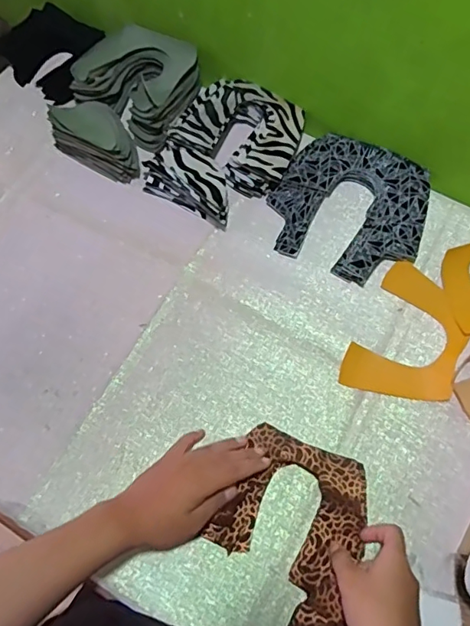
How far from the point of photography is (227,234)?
0.669 meters

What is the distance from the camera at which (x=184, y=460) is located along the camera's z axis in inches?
20.85

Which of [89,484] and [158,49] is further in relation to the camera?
[158,49]

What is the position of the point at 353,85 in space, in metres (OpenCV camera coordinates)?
(0.151, -0.290, 0.631)

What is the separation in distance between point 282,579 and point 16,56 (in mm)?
801

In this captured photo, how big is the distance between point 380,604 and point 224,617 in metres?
0.157

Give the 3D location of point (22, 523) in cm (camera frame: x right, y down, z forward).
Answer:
(-21.1, 20.8, 54.5)

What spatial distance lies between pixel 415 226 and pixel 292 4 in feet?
0.996

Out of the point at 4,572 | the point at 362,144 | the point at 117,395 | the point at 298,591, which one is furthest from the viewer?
the point at 362,144

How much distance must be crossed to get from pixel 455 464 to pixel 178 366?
32.1 centimetres

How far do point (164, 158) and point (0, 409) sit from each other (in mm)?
351

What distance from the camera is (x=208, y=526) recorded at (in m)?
0.530

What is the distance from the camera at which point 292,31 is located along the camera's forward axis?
0.610 m

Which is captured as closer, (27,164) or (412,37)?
(412,37)

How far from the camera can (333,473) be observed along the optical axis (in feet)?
1.752

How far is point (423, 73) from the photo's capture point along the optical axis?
1.822 ft

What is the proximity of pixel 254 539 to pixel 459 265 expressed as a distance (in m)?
0.403

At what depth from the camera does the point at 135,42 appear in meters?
0.728

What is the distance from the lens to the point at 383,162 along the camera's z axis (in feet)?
2.184

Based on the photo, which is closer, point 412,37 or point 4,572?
point 4,572

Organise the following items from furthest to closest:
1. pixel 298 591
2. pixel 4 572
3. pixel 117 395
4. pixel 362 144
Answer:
1. pixel 362 144
2. pixel 117 395
3. pixel 298 591
4. pixel 4 572

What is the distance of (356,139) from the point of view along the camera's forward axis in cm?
68.5

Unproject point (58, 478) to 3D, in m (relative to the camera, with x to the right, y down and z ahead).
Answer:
(-0.184, 0.172, 0.568)
